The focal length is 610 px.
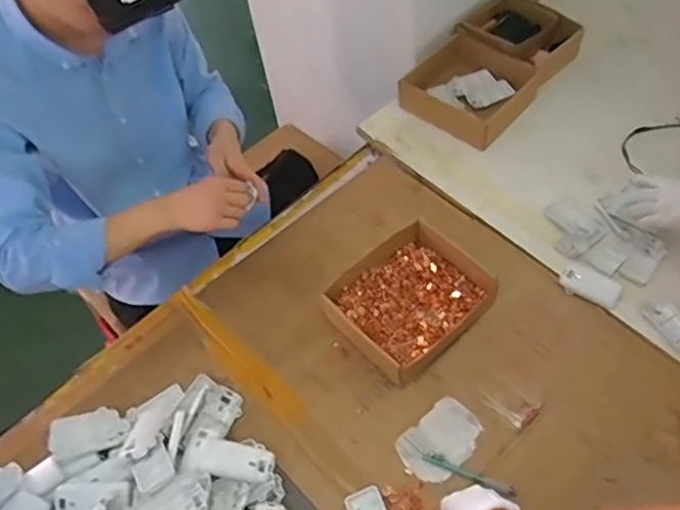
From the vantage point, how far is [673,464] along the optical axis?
0.758 m

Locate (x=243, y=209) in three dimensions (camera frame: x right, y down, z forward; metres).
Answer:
(-0.142, -0.067, 0.928)

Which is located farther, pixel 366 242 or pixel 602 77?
pixel 602 77

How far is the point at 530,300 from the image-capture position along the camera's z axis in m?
0.905

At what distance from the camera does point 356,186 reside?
3.542 ft

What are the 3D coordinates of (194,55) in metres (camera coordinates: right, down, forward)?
(-0.251, -0.346, 1.095)

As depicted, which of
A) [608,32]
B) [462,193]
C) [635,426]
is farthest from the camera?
[608,32]

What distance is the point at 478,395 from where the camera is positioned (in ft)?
2.755

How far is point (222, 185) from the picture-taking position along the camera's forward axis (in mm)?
897

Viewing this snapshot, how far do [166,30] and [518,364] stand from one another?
2.485ft

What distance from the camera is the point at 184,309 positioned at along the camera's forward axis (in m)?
0.970

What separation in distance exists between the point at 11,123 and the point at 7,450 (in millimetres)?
448

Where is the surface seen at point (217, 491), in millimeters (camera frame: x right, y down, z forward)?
(-151, 295, 774)

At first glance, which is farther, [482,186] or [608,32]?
[608,32]

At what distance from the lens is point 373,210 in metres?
1.040

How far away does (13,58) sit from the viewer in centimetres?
87.9

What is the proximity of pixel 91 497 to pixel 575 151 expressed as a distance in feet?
3.071

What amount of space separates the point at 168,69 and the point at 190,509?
2.254 ft

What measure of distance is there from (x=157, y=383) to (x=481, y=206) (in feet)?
1.892

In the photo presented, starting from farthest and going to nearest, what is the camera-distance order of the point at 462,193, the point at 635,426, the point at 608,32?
the point at 608,32 → the point at 462,193 → the point at 635,426

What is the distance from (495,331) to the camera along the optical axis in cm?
88.3

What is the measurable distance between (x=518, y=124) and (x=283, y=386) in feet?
2.064

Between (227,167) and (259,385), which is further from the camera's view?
(227,167)
